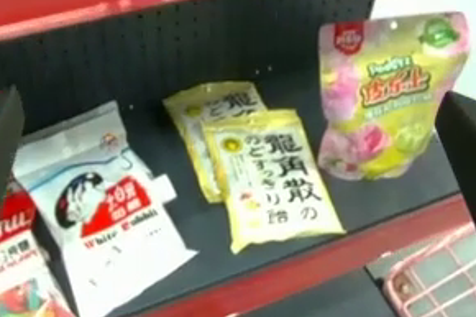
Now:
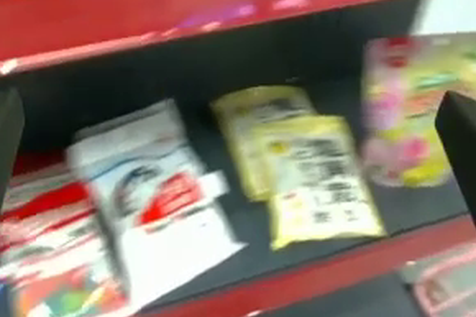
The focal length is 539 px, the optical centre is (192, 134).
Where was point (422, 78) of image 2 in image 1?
[377, 64]
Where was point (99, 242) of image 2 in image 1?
[40, 257]
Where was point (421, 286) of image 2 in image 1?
[390, 281]
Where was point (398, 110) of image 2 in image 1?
[353, 100]
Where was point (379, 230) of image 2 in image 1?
[339, 227]
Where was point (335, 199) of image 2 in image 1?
[292, 197]
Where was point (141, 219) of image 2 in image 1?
[87, 229]
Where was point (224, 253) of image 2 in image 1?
[176, 262]
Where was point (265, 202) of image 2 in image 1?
[222, 204]
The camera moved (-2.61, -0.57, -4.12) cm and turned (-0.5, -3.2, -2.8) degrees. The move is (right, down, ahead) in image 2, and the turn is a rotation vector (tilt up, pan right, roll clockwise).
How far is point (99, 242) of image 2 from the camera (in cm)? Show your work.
Same point in image 1: (40, 257)
Lens distortion: small
With the camera's turn undone = (40, 257) rotated by (0.5, 3.2, 2.8) degrees = (67, 244)
Parallax in x = 67 - 99 = -32 px
Pixels from centre = 67 - 192 = -125 px
Depth = (focal length × move right - pixels from centre × move ahead) / parallax = (539 × (-2.61) - (-125) × (-4.12)) / (-32) = (-1406.79 - 515) / (-32) = -1921.79 / (-32) = 60.1 cm
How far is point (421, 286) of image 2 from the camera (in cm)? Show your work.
Same point in image 1: (390, 281)
Lens distortion: small
With the camera's turn undone = (390, 281) rotated by (0.5, 3.2, 2.8) degrees = (417, 290)
Parallax in x = 417 - 421 = -4 px, too small to triangulate
Estimated depth ≈ 100.6 cm
